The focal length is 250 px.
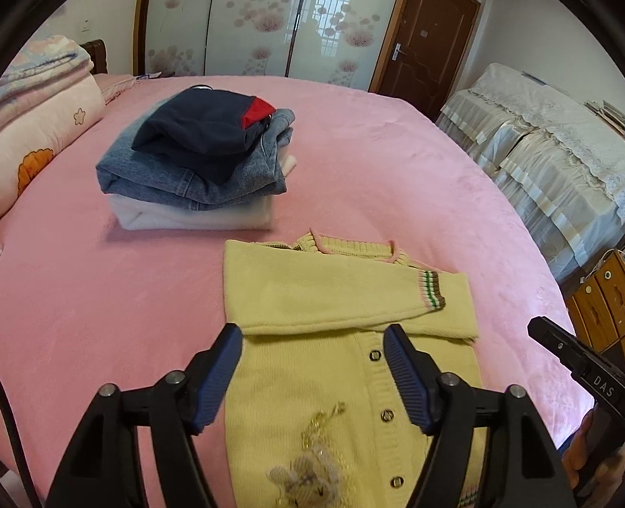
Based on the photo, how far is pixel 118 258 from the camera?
0.874ft

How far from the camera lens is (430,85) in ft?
7.001

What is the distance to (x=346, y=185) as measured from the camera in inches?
18.37

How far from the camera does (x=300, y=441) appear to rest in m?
0.174

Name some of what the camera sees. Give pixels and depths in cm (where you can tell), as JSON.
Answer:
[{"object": "folded quilt", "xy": [28, 121]}, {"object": "yellow knitted cardigan", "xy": [323, 301], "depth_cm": 27.5}]

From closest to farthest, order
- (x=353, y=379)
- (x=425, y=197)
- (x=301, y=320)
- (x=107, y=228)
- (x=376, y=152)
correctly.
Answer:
(x=353, y=379)
(x=301, y=320)
(x=107, y=228)
(x=425, y=197)
(x=376, y=152)

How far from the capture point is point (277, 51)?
4.869ft

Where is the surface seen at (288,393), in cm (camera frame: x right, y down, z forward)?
(-2.2, 12.7, 20.3)

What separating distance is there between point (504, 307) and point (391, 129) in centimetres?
70.0

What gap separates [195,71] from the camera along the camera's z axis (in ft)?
4.986

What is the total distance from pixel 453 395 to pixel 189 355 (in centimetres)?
23.2

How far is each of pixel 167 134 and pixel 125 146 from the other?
0.208 ft

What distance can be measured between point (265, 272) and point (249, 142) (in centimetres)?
15.0

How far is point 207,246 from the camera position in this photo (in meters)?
0.311

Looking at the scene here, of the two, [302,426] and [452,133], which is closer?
[302,426]

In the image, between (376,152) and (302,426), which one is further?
(376,152)

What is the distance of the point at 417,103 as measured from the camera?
232.6 centimetres

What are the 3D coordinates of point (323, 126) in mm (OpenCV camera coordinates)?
(34, -376, 671)
